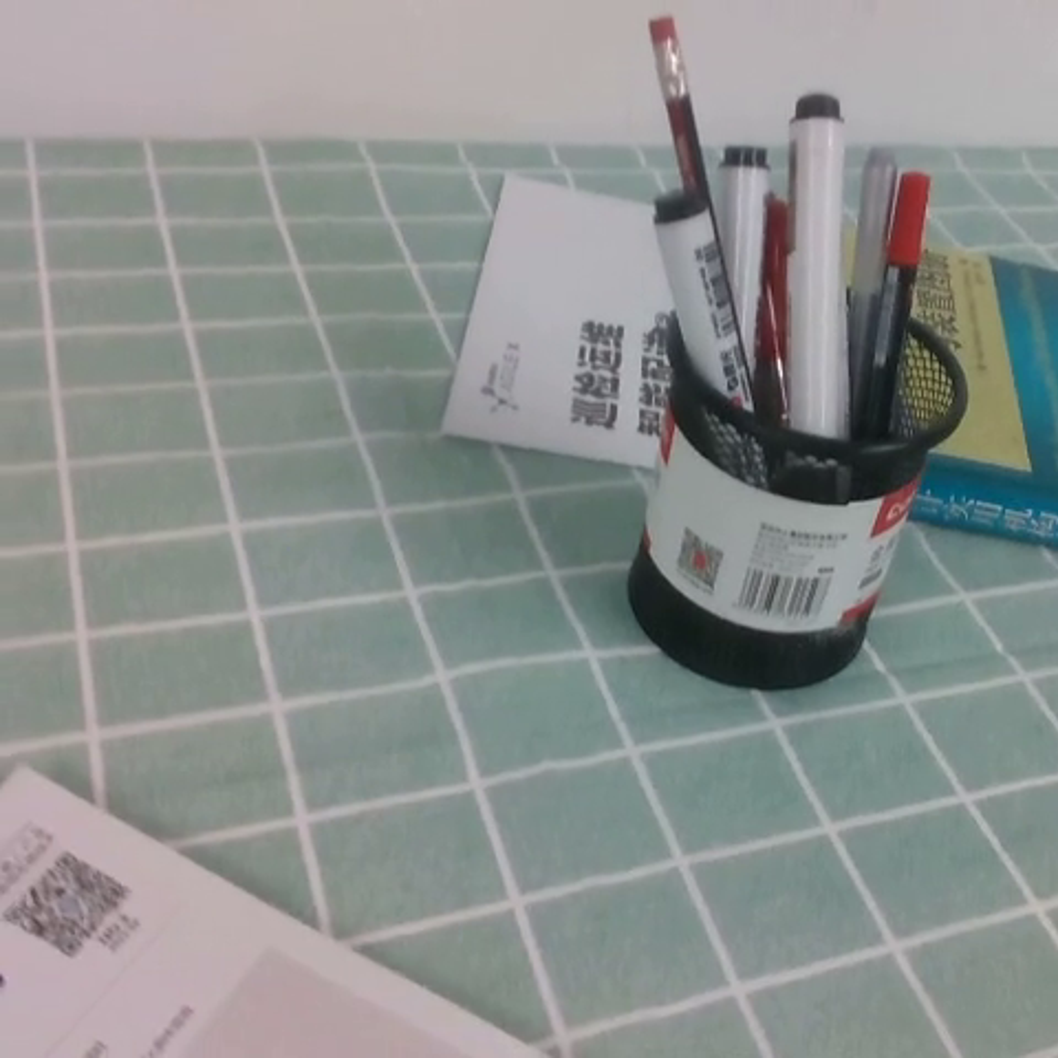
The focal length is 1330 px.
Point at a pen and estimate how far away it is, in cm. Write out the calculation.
Location: (816, 131)
Opposite edges: (817, 95), (817, 433)
Size in the image = 433 − 95 = 338 px
Actual size ≈ 9.3 cm
Depth = focal length × actual size / size in the image = 1330 × 9.3 / 338 = 36.6 cm
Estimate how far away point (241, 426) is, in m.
0.491
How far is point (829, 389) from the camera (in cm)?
38.0
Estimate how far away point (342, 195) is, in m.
0.642
